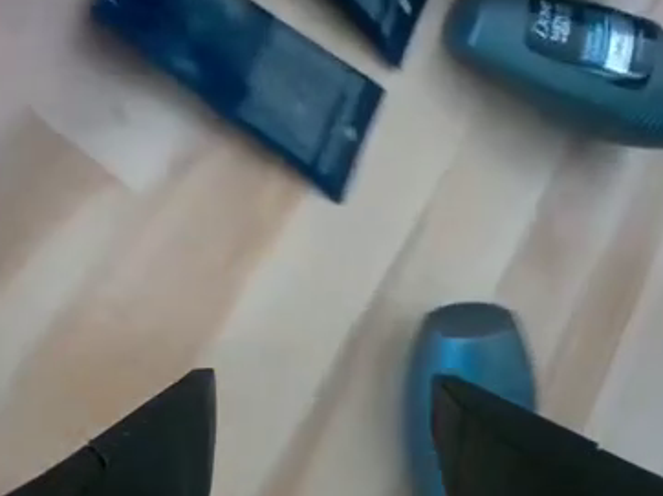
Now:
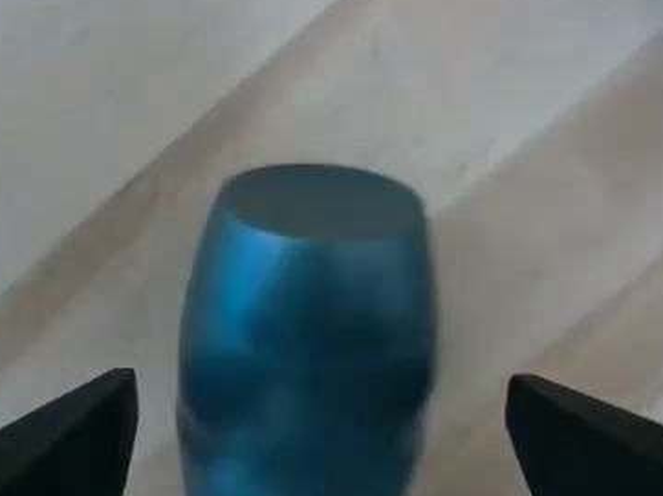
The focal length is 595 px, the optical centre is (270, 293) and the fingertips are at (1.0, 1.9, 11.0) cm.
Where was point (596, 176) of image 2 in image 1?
[538, 273]
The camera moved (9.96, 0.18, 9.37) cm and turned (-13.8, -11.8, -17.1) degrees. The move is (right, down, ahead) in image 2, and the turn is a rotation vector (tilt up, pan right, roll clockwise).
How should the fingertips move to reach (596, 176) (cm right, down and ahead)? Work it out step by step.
Match in image 1: (538, 273)
Lens distortion: small
Corrected for the turn = (538, 273) rotated by (13.8, 11.8, 17.1) degrees = (726, 229)
Parallax in x = 726 − 596 = 130 px
Pixels from centre = 726 − 270 = 456 px
Depth = (focal length × move right − pixels from centre × move ahead) ÷ parallax = (595 × 9.96 − 456 × 9.37) ÷ 130 = (5926.2 − 4272.72) ÷ 130 = 1653.48 ÷ 130 = 12.7 cm
Right of the camera = (x − centre x) × depth ÷ focal length = (596 − 270) × 12.7 ÷ 595 = 7.0 cm
Down from the camera = (y − centre y) × depth ÷ focal length = (176 − 293) × 12.7 ÷ 595 = -2.5 cm
From the fingertips = (right, down, depth) − fingertips = (7.0, -2.5, 12.7) − (1.0, 1.9, 11.0) = (6.0, -4.4, 1.7) cm
Between the fingers? no
